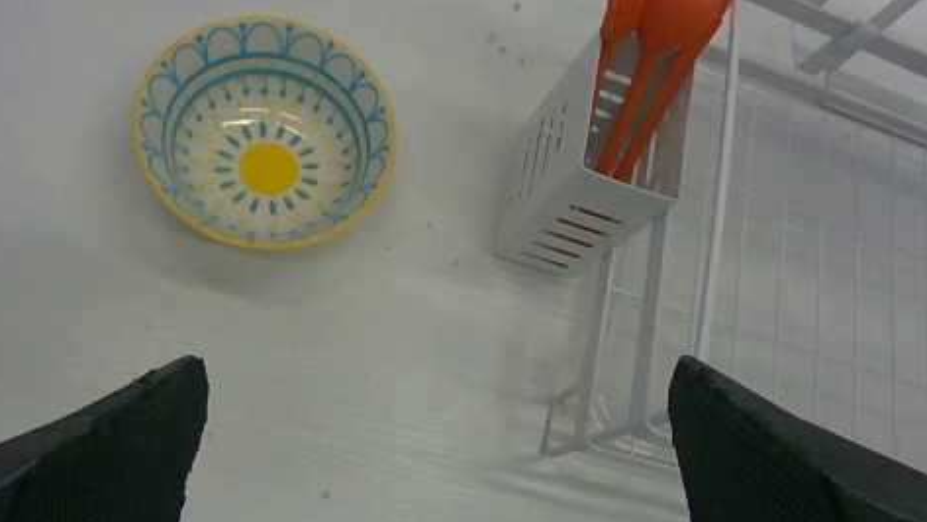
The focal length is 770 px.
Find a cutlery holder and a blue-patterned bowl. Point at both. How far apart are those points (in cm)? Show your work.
Cutlery holder: pixel (569, 214), depth ≈ 36.1 cm
Blue-patterned bowl: pixel (265, 132), depth ≈ 39.9 cm
Difference across the image ≈ 16.1 cm
Depth difference = 39.9 - 36.1 = 3.8 cm
Distance = √(difference across the image² + depth difference²) = √(16.1² + 3.8²) = 16.5 cm
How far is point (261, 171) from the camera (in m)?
0.39
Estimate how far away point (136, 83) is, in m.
0.40
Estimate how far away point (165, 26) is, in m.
0.41
